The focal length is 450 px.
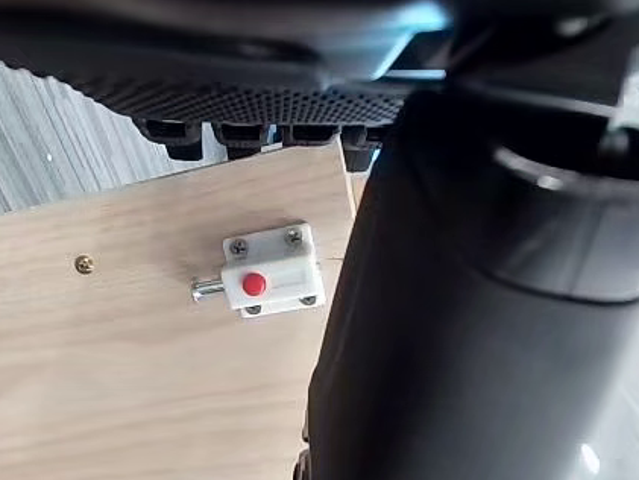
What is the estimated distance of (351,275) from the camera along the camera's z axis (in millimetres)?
64

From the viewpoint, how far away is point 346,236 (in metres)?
0.18

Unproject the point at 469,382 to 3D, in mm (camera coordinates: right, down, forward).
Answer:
(16, 15, 50)

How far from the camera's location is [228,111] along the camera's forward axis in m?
0.07

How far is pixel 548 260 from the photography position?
45 millimetres

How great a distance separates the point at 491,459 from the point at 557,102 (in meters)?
0.04

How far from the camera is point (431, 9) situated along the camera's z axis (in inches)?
1.78

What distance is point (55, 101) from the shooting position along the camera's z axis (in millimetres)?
951

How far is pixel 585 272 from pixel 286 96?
4.1 cm

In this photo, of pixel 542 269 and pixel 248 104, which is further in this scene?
pixel 248 104

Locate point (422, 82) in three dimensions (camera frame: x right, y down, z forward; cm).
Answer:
(1.2, -1.8, 5.4)

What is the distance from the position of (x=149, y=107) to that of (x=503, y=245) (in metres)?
0.06

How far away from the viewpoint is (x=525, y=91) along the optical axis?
0.05m

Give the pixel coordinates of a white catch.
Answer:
[263, 275]

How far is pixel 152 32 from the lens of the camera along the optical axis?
4.6 centimetres

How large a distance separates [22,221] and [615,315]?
21.2cm
